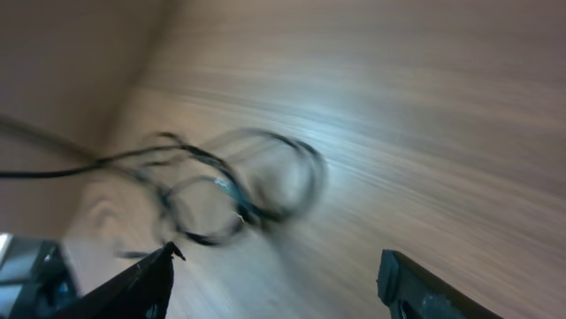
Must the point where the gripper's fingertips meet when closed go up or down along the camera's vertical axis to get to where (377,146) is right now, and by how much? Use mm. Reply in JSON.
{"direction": "up", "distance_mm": 49}

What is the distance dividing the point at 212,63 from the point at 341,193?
1.380 ft

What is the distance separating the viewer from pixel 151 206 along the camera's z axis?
0.61 metres

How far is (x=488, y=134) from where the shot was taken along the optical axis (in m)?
0.28

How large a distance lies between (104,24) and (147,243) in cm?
58.1

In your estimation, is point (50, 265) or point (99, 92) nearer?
point (99, 92)

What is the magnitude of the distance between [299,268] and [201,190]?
0.24 meters

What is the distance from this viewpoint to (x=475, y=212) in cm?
26.9

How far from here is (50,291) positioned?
194.2 cm

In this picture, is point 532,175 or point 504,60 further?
point 504,60

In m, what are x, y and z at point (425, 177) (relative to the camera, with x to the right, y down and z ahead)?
(0.155, 0.020, 0.304)

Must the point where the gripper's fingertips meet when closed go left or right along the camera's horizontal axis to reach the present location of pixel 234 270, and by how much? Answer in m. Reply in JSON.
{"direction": "left", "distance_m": 0.067}

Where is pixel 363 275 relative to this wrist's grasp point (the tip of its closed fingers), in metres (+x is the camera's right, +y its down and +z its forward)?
(0.092, 0.093, 0.219)

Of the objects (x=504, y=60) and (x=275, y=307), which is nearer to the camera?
(x=504, y=60)

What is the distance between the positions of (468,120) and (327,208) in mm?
182

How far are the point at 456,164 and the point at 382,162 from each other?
0.248 feet

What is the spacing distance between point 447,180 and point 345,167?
0.12 m

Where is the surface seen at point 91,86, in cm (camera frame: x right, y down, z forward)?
(-50.9, -19.5, 76.8)

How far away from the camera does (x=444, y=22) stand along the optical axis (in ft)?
1.10

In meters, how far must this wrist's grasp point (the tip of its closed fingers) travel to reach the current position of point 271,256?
0.31

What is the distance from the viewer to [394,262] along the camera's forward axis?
0.09 metres

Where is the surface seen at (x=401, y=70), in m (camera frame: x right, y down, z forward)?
(0.149, -0.109, 0.353)

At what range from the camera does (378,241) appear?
1.032 feet

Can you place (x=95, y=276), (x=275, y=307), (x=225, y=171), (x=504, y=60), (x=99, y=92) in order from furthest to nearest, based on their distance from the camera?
(x=99, y=92) → (x=95, y=276) → (x=225, y=171) → (x=275, y=307) → (x=504, y=60)

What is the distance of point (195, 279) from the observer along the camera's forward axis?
470 millimetres

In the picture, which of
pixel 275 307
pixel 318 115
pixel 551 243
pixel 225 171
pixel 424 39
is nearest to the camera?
pixel 551 243

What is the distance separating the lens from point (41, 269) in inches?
80.35
